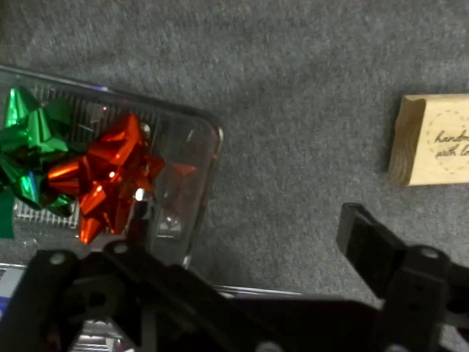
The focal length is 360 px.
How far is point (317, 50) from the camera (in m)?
0.202
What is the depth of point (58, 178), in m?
0.143
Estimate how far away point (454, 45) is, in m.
0.210
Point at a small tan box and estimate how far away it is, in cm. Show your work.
Pixel: (452, 142)
Edge pixels: (442, 94), (442, 184)
Apparent size = 184 - 94 = 90 px
Real size: about 5.2 cm
Distance from the camera = focal length * real size / apparent size = 360 * 5.2 / 90 = 20.8 cm
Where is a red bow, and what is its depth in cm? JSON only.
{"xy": [105, 176], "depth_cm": 15.2}
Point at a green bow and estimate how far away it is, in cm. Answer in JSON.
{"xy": [31, 126], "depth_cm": 14.4}
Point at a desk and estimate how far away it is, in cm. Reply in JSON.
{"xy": [285, 146], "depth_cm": 21.8}
